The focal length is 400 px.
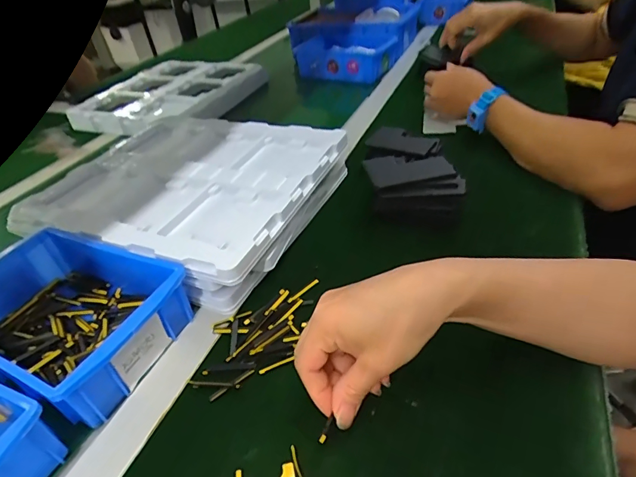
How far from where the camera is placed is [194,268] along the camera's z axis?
0.360 meters

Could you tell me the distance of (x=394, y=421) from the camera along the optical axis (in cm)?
28.6

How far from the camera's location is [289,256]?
1.647 ft

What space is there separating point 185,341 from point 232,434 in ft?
0.363

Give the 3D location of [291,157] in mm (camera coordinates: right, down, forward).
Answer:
(-34, -103, 507)

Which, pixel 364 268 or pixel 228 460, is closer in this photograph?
pixel 228 460

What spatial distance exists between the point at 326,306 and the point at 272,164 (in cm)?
27.7

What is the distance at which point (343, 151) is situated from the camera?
21.45 inches

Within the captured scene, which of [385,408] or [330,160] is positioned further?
[330,160]

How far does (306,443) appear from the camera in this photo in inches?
10.98

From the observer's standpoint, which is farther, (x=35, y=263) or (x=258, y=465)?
(x=35, y=263)

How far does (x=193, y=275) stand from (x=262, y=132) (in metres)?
0.285

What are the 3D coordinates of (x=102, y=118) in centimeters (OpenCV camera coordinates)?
(-41.9, -23.3, 77.8)

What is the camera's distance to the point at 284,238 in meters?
0.431

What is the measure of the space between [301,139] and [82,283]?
1.036 ft

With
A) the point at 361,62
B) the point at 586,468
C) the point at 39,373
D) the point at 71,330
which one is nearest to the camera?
the point at 586,468

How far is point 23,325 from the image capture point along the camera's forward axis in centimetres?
39.0

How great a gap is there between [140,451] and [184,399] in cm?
4.5

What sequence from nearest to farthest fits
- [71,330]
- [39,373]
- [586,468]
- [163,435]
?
[586,468]
[163,435]
[39,373]
[71,330]

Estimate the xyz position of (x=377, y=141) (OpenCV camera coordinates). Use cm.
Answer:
(8.8, -14.4, 59.3)

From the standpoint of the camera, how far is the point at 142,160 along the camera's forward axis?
540 millimetres

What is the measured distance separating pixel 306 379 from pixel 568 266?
0.206 metres

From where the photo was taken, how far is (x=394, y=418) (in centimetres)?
28.8
